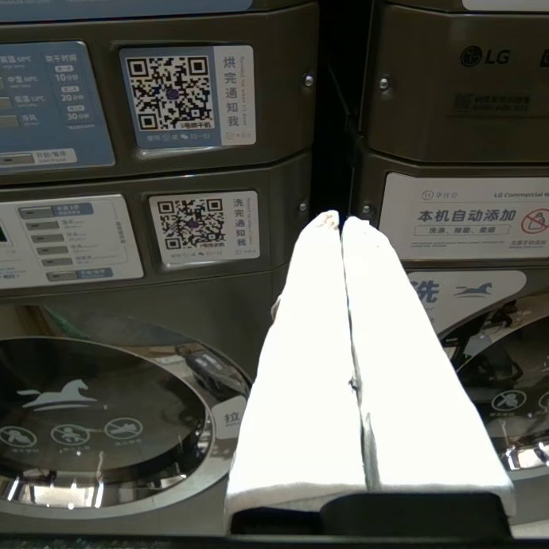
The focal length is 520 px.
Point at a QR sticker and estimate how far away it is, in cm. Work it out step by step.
Location: (169, 78)
Opposite edges: (133, 95), (211, 90)
Span in the image = √((211 − 133)² + (95 − 90)²) = 78 px
True span ≈ 6.2 cm
Distance = focal length × true span / span in the image = 520 × 6.2 / 78 = 41.3 cm
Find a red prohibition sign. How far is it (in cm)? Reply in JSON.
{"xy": [537, 221], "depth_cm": 54.0}
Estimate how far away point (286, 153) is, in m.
0.48
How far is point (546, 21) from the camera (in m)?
0.39
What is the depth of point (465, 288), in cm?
60.8
